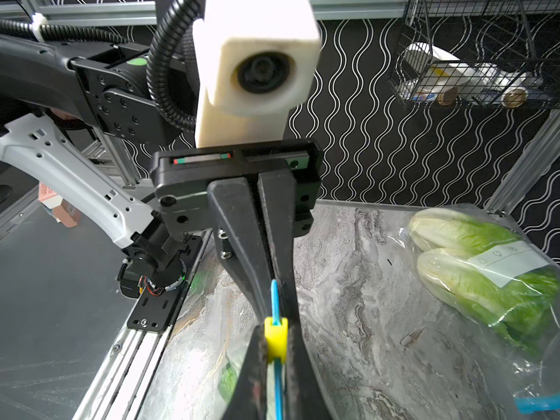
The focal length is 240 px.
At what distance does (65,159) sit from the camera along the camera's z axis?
30.1cm

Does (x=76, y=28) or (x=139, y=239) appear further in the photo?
(x=139, y=239)

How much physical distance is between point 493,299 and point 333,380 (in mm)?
262

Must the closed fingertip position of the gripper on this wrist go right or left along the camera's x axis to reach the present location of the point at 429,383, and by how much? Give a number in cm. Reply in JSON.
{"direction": "right", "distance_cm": 22.5}

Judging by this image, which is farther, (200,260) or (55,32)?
(200,260)

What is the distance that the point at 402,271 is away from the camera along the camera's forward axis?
0.49 meters

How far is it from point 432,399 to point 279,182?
41.3cm

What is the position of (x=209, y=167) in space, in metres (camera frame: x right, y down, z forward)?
(-0.038, -0.021, 0.126)

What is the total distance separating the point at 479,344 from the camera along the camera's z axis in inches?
15.51

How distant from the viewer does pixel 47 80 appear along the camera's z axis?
19.8 centimetres

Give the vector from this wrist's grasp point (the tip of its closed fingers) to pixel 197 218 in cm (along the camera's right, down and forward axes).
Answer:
(-5.0, -4.4, 4.5)

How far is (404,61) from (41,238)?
0.85 m

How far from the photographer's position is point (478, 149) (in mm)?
561

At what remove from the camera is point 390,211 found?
59.8 centimetres

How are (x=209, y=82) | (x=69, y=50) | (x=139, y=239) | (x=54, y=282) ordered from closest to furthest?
(x=209, y=82) < (x=69, y=50) < (x=139, y=239) < (x=54, y=282)

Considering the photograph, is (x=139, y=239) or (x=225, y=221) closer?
(x=225, y=221)

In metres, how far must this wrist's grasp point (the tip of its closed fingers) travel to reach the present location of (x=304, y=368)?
0.03

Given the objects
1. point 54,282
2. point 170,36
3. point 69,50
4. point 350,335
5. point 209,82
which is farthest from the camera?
point 54,282

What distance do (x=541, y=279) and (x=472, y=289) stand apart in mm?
79

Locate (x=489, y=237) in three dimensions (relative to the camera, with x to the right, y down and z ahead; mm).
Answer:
(363, 45, 409)

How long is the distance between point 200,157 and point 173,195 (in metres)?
0.02

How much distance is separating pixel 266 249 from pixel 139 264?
0.34m

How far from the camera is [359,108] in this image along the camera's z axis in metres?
0.53

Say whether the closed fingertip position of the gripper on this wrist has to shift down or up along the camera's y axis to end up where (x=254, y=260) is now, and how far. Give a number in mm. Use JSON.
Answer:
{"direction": "up", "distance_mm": 28}

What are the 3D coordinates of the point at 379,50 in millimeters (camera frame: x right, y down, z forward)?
(192, -288, 452)

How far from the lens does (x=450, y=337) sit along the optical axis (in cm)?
40.1

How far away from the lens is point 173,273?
1.464 feet
